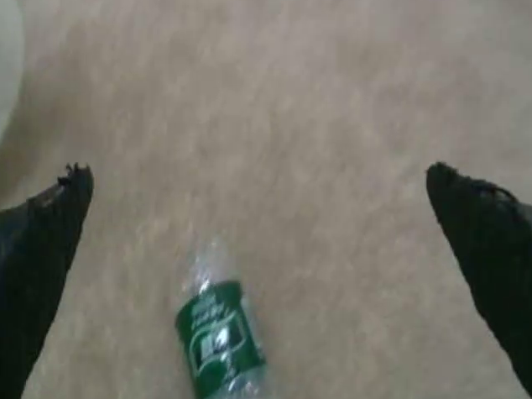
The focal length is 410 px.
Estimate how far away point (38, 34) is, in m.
0.527
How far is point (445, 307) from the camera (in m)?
0.367
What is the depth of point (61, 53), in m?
0.510
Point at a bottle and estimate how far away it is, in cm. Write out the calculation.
Location: (221, 345)
Edges: (185, 358), (259, 339)
Apparent size = sqrt((259 - 185)**2 + (358 - 339)**2) = 76 px
True size ~ 5.5 cm
Distance from the camera = focal length * true size / apparent size = 410 * 5.5 / 76 = 29.7 cm
